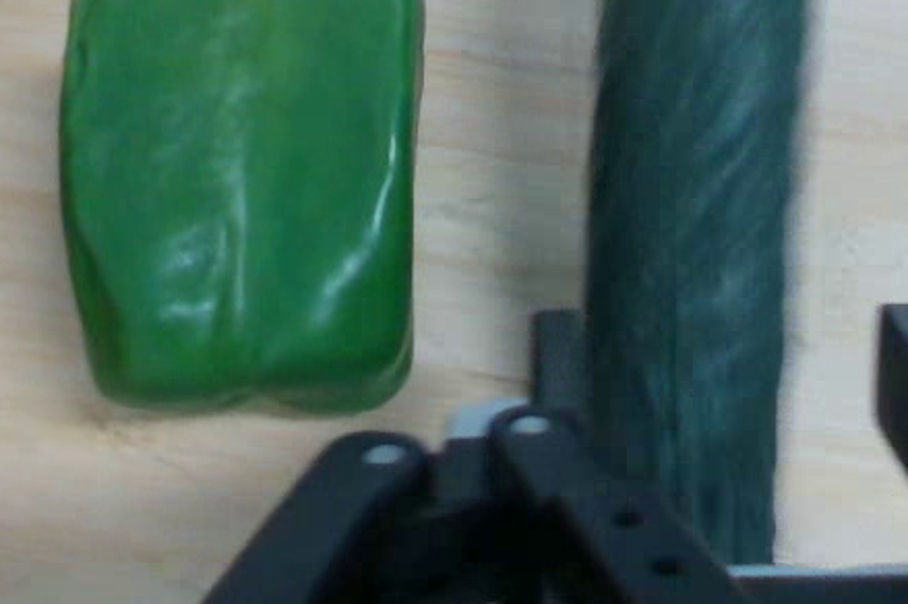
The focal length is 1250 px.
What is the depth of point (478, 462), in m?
0.14
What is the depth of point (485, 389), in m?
0.26
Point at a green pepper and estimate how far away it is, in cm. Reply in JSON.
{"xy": [240, 116], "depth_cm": 20.8}
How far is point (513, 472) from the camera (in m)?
0.14
